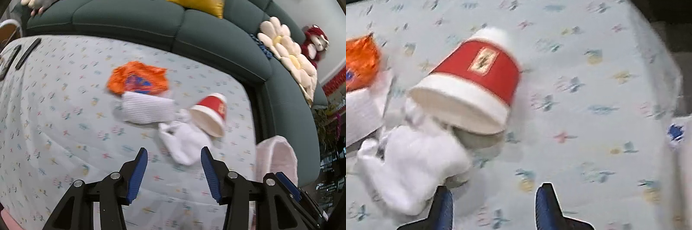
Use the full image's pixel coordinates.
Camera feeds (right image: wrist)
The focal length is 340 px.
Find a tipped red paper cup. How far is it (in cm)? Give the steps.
Pixel: (475, 79)
Endpoints: (441, 124), (515, 58)
Size in pixels = √((515 - 441)² + (124 - 58)²) = 99 px
Real size ≈ 8.6 cm
Depth = focal length × real size / size in pixels = 340 × 8.6 / 99 = 29.5 cm
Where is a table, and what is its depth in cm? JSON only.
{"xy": [600, 9], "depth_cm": 34.2}
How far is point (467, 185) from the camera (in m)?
0.27
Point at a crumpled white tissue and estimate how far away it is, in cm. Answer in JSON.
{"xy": [413, 167], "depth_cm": 26.0}
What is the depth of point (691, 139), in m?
0.22
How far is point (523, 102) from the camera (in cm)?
30.0
